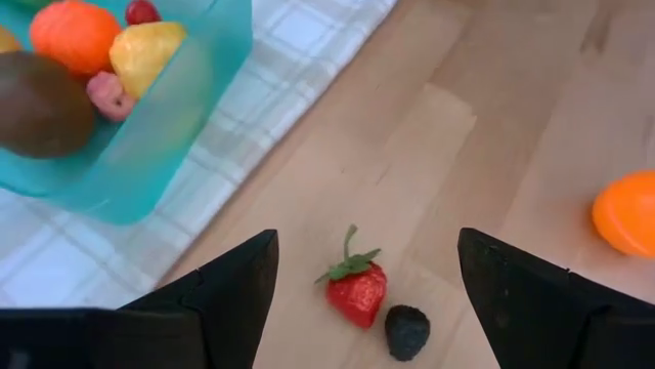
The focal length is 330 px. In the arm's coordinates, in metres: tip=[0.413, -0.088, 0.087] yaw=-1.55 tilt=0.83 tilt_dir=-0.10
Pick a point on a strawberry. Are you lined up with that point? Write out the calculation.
Strawberry: at (357, 292)
Where the gripper would land if it went straight down: (333, 286)
Error right in the picture ≈ 0.011 m
Error up in the picture ≈ -0.004 m
Picture right, in the arm's axes = (cos(yaw), sin(yaw)) = (cos(-1.55), sin(-1.55)) = (0.021, -1.000)
Picture up, in the arm's axes = (-sin(yaw), cos(yaw)) = (1.000, 0.021)
Move = error right × picture right + error up × picture up = 0.011 × (0.021, -1.000) + (-0.004) × (1.000, 0.021) = (-0.004, -0.011) m
Target = tip + move = (0.413, -0.088) + (-0.004, -0.011) = (0.409, -0.099) m
Length of the move = √((-0.004)² + (-0.011)²) = 0.012 m
Lined up (within 0.02 m)? 0.012 < 0.02, so yes
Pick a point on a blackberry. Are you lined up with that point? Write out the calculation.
Blackberry: at (406, 331)
Where the gripper would land if it went straight down: (333, 286)
Error right in the picture ≈ 0.039 m
Error up in the picture ≈ -0.022 m
Picture right, in the arm's axes = (cos(yaw), sin(yaw)) = (cos(-1.55), sin(-1.55)) = (0.021, -1.000)
Picture up, in the arm's axes = (-sin(yaw), cos(yaw)) = (1.000, 0.021)
Move = error right × picture right + error up × picture up = 0.039 × (0.021, -1.000) + (-0.022) × (1.000, 0.021) = (-0.021, -0.039) m
Target = tip + move = (0.413, -0.088) + (-0.021, -0.039) = (0.392, -0.127) m
Length of the move = √((-0.021)² + (-0.039)²) = 0.044 m
Lined up (within 0.02 m)? 0.044 ≥ 0.02, so no
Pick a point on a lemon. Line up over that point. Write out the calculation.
Lemon: at (145, 54)
Where the gripper would land if it went straight down: (333, 286)
Error right in the picture ≈ -0.111 m
Error up in the picture ≈ 0.122 m
Picture right, in the arm's axes = (cos(yaw), sin(yaw)) = (cos(-1.55), sin(-1.55)) = (0.021, -1.000)
Picture up, in the arm's axes = (-sin(yaw), cos(yaw)) = (1.000, 0.021)
Move = error right × picture right + error up × picture up = -0.111 × (0.021, -1.000) + 0.122 × (1.000, 0.021) = (0.120, 0.114) m
Target = tip + move = (0.413, -0.088) + (0.120, 0.114) = (0.533, 0.026) m
Length of the move = √(0.120² + 0.114²) = 0.166 m
Lined up to begin with (within 0.02 m)? 0.166 ≥ 0.02, so no
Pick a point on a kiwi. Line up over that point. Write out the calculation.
Kiwi: at (38, 103)
Where the gripper would land if it went straight down: (333, 286)
Error right in the picture ≈ -0.159 m
Error up in the picture ≈ 0.086 m
Picture right, in the arm's axes = (cos(yaw), sin(yaw)) = (cos(-1.55), sin(-1.55)) = (0.021, -1.000)
Picture up, in the arm's axes = (-sin(yaw), cos(yaw)) = (1.000, 0.021)
Move = error right × picture right + error up × picture up = -0.159 × (0.021, -1.000) + 0.086 × (1.000, 0.021) = (0.083, 0.161) m
Target = tip + move = (0.413, -0.088) + (0.083, 0.161) = (0.496, 0.073) m
Length of the move = √(0.083² + 0.161²) = 0.181 m
Lined up to begin with (within 0.02 m)? 0.181 ≥ 0.02, so no
